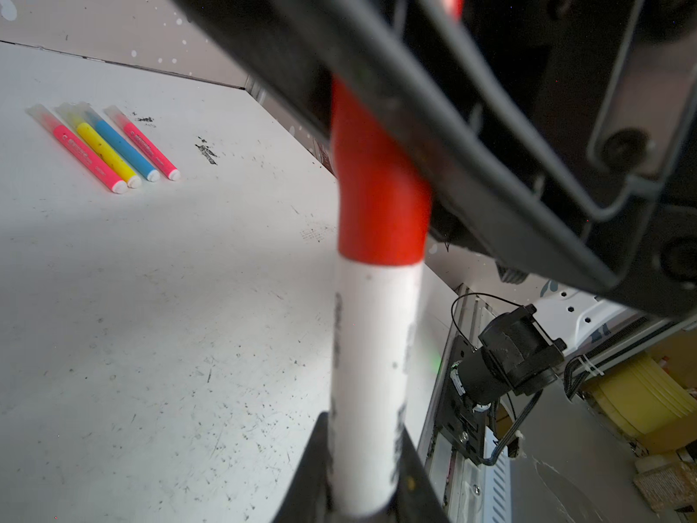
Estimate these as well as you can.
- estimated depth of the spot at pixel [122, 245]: 11.7 inches
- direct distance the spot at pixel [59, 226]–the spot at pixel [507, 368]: 19.2 inches
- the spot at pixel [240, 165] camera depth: 19.9 inches
